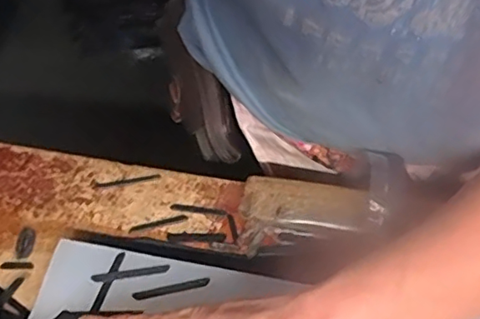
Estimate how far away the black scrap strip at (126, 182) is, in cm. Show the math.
Opposite edges: (92, 185), (160, 177)
Real size ≈ 5.3 cm
Size in the image = sqrt((160 - 92)^2 + (185 - 177)^2) = 68 px
Focal length ≈ 550 px
Distance from the camera = focal length * real size / size in the image = 550 * 5.3 / 68 = 42.9 cm
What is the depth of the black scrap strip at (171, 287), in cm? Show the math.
Opposite edges: (132, 297), (210, 280)
Real size ≈ 5.1 cm
Size in the image = sqrt((210 - 132)^2 + (297 - 280)^2) = 80 px
Distance from the camera = focal length * real size / size in the image = 550 * 5.1 / 80 = 35.1 cm
